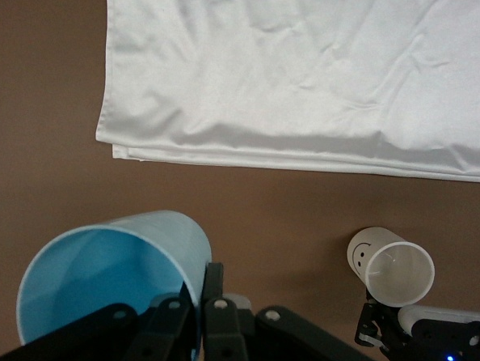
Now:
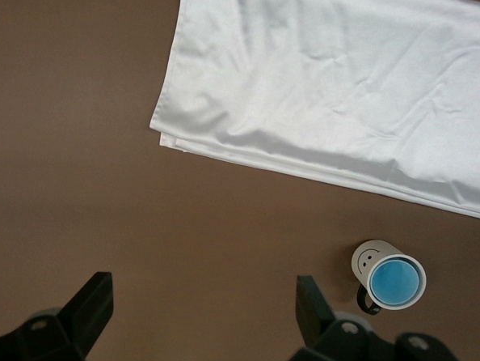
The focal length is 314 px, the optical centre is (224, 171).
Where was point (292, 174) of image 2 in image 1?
[266, 166]
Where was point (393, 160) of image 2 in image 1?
[378, 132]
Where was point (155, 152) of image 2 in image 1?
[109, 167]
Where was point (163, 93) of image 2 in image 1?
[106, 100]
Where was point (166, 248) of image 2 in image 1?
hidden
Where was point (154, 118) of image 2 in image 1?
[99, 129]
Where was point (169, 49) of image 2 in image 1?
[104, 49]
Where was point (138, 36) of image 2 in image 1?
[68, 40]
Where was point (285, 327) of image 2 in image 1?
hidden
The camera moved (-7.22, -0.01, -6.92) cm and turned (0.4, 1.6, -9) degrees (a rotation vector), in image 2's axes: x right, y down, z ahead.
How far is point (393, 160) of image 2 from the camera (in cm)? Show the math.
Same point in image 1: (378, 132)
Lens distortion: small
Without the rotation = (378, 132) rotated by (-0.4, -1.6, 9) degrees = (371, 158)
Parallax in x = 371 - 393 = -22 px
Pixels from centre = 371 - 224 = 147 px
Depth = (focal length × move right - pixels from centre × move ahead) / parallax = (314 × (-7.22) - 147 × (-6.92)) / (-22) = (-2267.08 - (-1017.24)) / (-22) = -1249.84 / (-22) = 56.8 cm
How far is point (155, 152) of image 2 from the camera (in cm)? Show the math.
Same point in image 1: (109, 167)
Lens distortion: small
Without the rotation = (109, 167) rotated by (-0.4, -1.6, 9) degrees = (101, 150)
Parallax in x = 101 - 155 = -54 px
Pixels from centre = 101 - 224 = -123 px
Depth = (focal length × move right - pixels from centre × move ahead) / parallax = (314 × (-7.22) - (-123) × (-6.92)) / (-54) = (-2267.08 - 851.16) / (-54) = -3118.24 / (-54) = 57.7 cm
